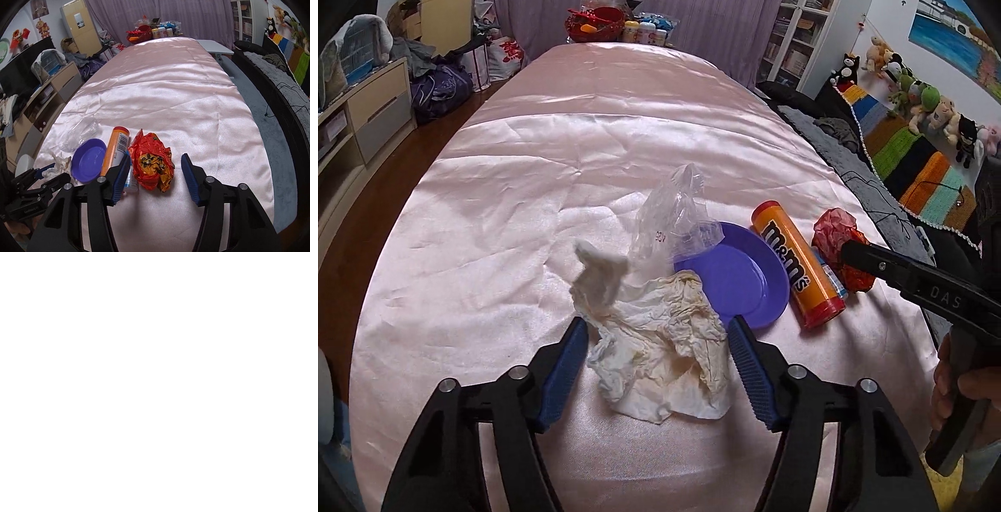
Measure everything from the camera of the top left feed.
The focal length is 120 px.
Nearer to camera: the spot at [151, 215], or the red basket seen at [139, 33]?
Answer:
spot at [151, 215]
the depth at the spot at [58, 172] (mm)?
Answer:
154
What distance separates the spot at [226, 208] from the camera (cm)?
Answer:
9
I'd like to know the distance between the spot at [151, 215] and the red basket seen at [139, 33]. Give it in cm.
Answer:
103
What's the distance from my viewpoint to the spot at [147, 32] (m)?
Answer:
0.71
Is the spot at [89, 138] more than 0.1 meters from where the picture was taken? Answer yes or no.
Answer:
yes
